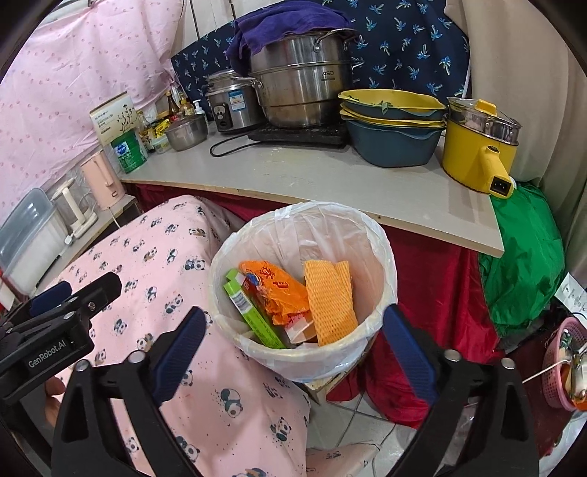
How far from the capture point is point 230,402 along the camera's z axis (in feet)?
0.63

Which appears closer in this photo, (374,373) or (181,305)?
(181,305)

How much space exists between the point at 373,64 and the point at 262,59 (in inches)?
18.07

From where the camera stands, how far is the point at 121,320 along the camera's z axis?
28.7cm

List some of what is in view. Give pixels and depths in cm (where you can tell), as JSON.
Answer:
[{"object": "pink panda-print table", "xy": [154, 264], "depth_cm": 37.0}, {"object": "orange foam net", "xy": [330, 300]}, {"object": "white bag", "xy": [378, 235], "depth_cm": 30.1}, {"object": "yellow electric pot", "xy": [477, 146], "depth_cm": 28.0}, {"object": "grey counter", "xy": [293, 183], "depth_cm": 42.5}, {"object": "green carton", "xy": [253, 319], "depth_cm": 33.1}]

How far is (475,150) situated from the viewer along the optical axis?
0.29 m

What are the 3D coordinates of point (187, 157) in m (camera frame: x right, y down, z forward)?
(-0.379, -0.315, 0.696)

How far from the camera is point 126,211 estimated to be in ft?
2.33

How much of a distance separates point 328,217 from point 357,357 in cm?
22.3

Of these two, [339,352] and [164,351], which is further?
[339,352]

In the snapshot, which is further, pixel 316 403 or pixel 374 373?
pixel 316 403

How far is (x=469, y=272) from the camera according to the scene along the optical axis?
397mm

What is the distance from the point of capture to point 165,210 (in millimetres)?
497

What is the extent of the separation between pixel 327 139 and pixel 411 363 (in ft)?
1.69

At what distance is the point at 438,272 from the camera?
0.42 metres

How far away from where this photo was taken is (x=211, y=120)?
1132mm

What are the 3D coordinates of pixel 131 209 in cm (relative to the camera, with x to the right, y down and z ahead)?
(-65.2, -14.8, 72.9)

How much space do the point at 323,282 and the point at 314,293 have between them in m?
0.02
